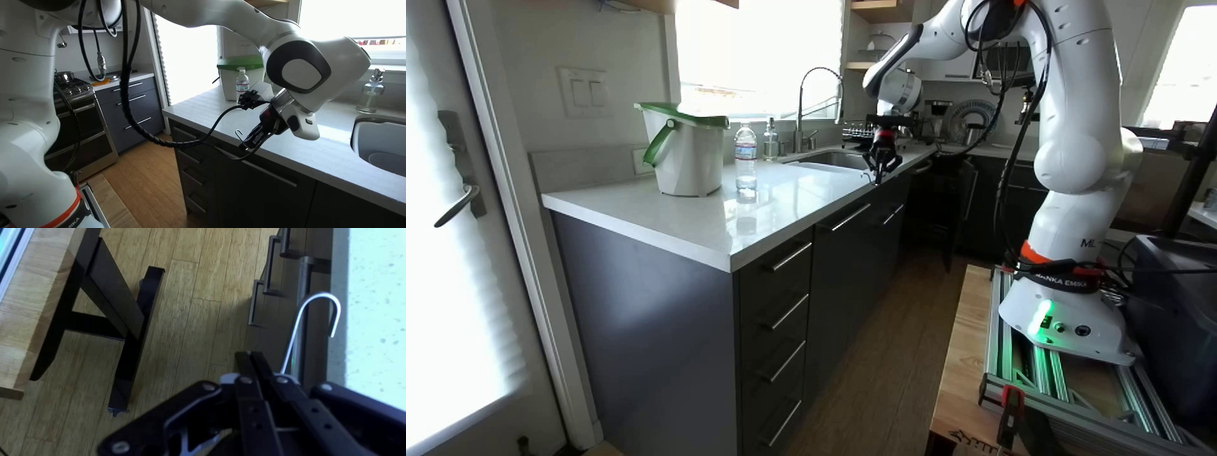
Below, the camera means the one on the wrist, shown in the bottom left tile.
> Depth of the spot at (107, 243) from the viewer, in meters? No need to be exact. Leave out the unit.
1.26
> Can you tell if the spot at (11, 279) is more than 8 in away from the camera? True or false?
True
